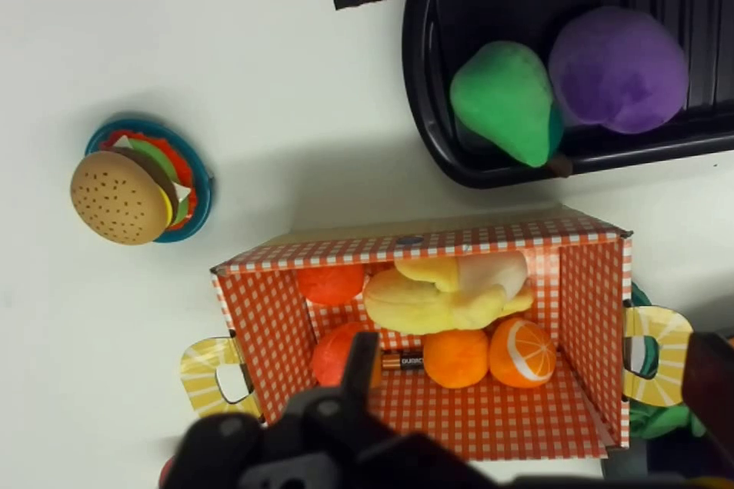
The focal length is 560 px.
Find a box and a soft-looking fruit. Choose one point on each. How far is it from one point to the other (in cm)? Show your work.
Box: pixel (559, 420), depth ≈ 43.8 cm
Soft-looking fruit: pixel (522, 347), depth ≈ 44.0 cm
Gap across the image ≈ 6.3 cm
Depth gap = 44.0 - 43.8 = 0.2 cm
Total distance = √(gap across the image² + depth gap²) = √(6.3² + 0.2²) = 6.3 cm
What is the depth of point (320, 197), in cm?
44.5
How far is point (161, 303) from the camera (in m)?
0.505
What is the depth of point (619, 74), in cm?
32.1
